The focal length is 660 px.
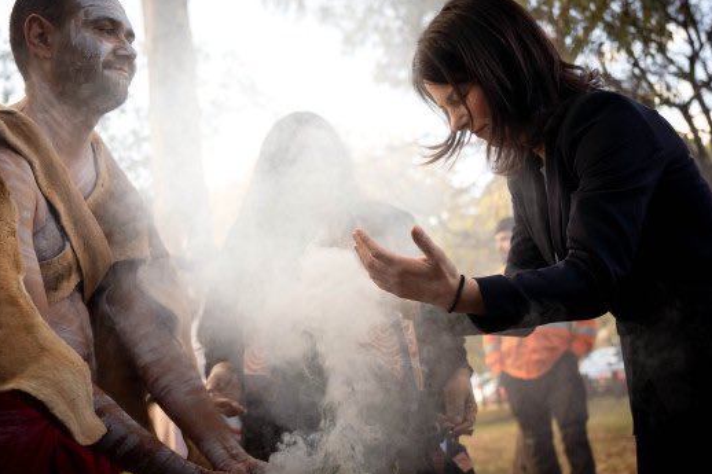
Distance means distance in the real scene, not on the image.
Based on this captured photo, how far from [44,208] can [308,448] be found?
129 cm

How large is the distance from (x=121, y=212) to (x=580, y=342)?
228 inches

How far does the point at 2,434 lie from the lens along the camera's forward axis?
179 centimetres

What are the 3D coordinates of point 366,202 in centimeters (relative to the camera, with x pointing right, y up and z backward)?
(6, 20, -383)

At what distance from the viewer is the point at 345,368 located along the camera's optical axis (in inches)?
120

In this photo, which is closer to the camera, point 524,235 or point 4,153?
point 4,153

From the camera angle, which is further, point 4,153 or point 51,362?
point 4,153

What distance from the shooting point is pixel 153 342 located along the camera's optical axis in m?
2.39

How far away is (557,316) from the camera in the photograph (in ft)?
5.91

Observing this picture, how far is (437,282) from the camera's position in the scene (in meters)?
1.80

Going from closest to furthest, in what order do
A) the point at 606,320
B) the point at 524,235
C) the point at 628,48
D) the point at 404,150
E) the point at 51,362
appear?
the point at 51,362, the point at 524,235, the point at 628,48, the point at 404,150, the point at 606,320

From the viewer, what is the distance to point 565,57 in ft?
20.1

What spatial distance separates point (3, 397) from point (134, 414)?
23.2 inches

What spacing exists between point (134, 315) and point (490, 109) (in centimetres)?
145

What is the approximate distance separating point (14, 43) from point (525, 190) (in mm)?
1860

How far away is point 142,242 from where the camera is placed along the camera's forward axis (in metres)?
2.41

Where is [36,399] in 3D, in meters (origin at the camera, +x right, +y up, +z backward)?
(-0.72, -0.36, -1.46)

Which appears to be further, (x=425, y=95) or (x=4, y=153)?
(x=425, y=95)

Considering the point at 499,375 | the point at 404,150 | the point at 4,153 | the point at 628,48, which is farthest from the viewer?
the point at 404,150

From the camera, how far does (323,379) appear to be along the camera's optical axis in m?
3.06

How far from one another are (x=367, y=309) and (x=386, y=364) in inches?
11.0

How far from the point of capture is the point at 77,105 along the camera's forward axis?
2.18 meters

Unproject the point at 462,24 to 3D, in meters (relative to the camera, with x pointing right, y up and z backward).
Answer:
(0.35, 0.71, -2.19)
